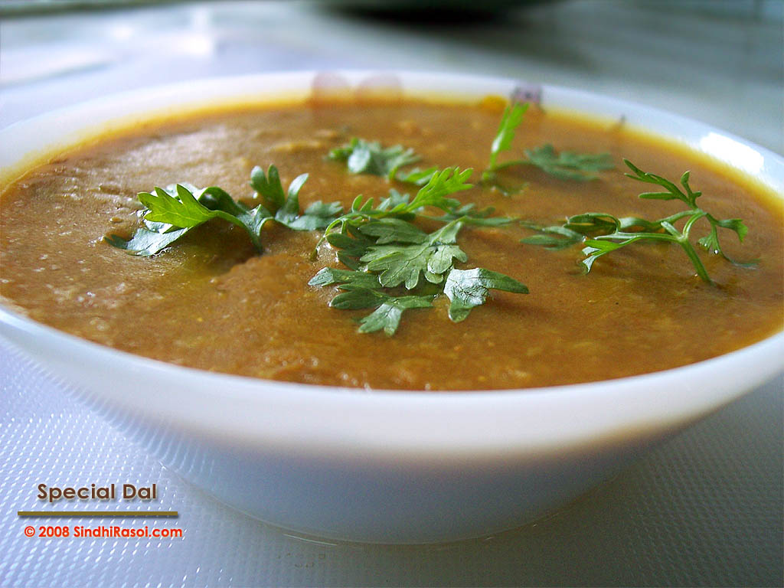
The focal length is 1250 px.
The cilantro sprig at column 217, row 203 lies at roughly 212 mm from the camera.
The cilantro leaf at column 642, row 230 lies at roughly 218 mm from the camera.
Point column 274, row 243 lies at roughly 209 mm from the camera.
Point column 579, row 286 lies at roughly 200 mm from the camera.
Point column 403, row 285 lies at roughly 197 mm from the camera.
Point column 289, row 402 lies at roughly 154 mm from the camera.
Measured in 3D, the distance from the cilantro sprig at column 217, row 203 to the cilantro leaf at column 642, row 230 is 73 mm.
